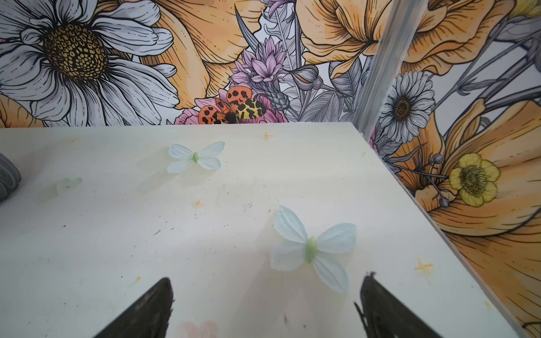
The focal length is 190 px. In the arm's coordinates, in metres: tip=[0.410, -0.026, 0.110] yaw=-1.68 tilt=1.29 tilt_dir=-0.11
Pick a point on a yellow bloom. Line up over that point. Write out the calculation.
Yellow bloom: pixel (472, 178)
Spot straight below the gripper: (265, 333)
Gap right in the picture ≈ 0.277 m
Gap up in the picture ≈ 0.153 m
Picture right, in the arm's axes = (cos(yaw), sin(yaw)) = (cos(-1.68), sin(-1.68)) = (-0.109, -0.994)
Picture up, in the arm's axes = (-sin(yaw), cos(yaw)) = (0.994, -0.109)
Move = gap right × picture right + gap up × picture up = 0.277 × (-0.109, -0.994) + 0.153 × (0.994, -0.109) = (0.122, -0.292) m
Target = tip + move = (0.410, -0.026) + (0.122, -0.292) = (0.532, -0.318) m
Distance to move = √(0.122² + (-0.292)²) = 0.316 m
Already lined up (within 0.02 m)? 0.316 ≥ 0.02, so no
